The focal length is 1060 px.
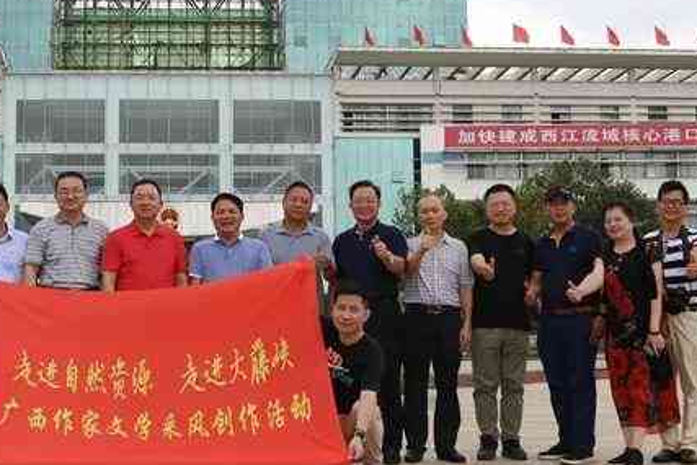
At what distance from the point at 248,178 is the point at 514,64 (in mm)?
13094

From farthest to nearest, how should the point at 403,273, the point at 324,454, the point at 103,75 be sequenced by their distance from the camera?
the point at 103,75 > the point at 403,273 > the point at 324,454

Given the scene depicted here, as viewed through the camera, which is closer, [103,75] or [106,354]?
[106,354]

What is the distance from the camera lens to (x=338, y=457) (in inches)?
206

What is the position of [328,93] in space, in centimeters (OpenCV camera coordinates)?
(-87, -623, 4749)

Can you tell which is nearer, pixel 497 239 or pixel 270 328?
pixel 270 328

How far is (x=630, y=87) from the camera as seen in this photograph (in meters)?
51.7

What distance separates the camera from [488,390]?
675 centimetres

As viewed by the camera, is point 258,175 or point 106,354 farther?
point 258,175

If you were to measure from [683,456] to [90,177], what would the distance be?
41.7 meters

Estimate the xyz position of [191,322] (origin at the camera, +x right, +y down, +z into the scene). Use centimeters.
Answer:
(-81, 46, 548)

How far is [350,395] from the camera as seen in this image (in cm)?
553

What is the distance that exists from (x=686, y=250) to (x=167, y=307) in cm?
327

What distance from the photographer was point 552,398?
6.80m

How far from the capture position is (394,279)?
6.51 meters

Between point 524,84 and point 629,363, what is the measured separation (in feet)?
150

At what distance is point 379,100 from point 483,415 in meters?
43.3

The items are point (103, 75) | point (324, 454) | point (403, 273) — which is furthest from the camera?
point (103, 75)

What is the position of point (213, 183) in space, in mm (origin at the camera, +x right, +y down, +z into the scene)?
(-6019, -2170, 46877)

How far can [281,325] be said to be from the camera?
218 inches

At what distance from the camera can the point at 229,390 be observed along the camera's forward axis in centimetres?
542

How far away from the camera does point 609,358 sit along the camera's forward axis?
6.76 meters

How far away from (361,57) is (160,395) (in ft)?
139
